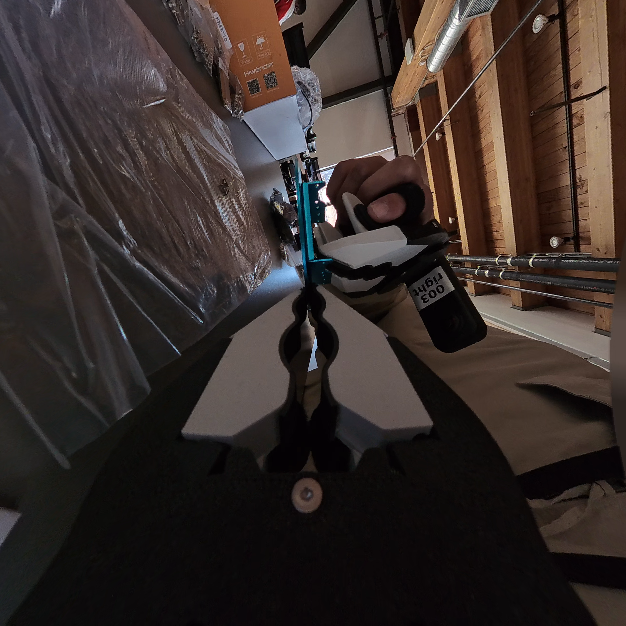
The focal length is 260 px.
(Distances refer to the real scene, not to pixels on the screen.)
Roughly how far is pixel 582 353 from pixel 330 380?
10.671ft

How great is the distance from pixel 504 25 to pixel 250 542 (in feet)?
15.744

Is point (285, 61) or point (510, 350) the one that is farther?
point (285, 61)

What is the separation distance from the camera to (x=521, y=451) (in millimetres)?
220

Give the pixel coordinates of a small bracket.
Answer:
[310, 222]

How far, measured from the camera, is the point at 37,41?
9.1 cm

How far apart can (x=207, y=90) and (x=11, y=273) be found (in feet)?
0.966

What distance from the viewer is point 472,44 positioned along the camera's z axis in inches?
145.57

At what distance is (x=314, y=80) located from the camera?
587 mm

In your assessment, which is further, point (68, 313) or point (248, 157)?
point (248, 157)

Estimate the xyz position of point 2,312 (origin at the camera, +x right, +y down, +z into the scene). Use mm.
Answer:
(-76, 0, 64)

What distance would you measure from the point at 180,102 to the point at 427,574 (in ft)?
0.898

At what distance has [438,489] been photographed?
0.167 ft

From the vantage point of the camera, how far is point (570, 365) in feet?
0.929

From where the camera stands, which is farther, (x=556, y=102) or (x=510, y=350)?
(x=556, y=102)

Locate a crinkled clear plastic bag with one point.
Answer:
(101, 189)

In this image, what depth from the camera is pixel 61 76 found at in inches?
3.84

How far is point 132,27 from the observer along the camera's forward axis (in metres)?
0.136

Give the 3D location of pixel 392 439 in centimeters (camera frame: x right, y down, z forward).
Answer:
(1.9, 3.1, 6.4)

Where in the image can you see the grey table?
(250,149)
